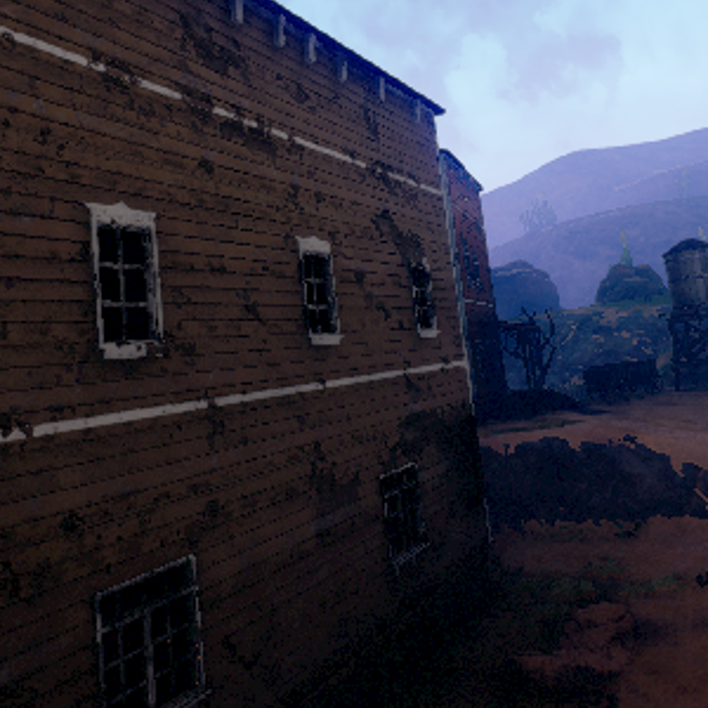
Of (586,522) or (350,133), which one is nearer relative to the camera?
(350,133)

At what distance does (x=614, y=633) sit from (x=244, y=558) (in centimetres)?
695

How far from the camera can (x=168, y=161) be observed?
31.7 ft

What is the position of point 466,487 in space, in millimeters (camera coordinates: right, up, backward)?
(2496, -2769, -16624)

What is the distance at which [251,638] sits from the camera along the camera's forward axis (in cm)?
1021

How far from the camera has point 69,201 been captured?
27.2 feet

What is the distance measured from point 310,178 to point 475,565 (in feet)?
29.0

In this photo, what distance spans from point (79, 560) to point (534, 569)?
42.1 feet

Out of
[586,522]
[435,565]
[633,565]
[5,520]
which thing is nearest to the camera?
[5,520]

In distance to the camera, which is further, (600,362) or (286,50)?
(600,362)

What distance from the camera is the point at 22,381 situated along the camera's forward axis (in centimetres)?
771

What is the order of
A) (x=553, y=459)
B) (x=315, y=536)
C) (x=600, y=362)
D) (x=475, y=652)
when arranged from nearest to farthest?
(x=315, y=536), (x=475, y=652), (x=553, y=459), (x=600, y=362)

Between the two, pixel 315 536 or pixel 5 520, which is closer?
pixel 5 520

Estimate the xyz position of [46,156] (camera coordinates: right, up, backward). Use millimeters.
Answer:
(-3163, 2096, -8075)

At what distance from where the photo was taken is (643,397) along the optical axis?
3271 cm

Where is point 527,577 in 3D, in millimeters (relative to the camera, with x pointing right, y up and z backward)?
(4099, -5024, -17990)

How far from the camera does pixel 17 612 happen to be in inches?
297

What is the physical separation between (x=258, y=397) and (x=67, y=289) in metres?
3.30

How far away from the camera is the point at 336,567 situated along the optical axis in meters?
12.0

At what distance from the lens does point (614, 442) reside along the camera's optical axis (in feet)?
75.1

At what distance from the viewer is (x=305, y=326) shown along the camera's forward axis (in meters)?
11.9

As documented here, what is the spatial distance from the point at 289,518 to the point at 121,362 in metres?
3.62

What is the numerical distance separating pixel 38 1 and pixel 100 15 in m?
0.84
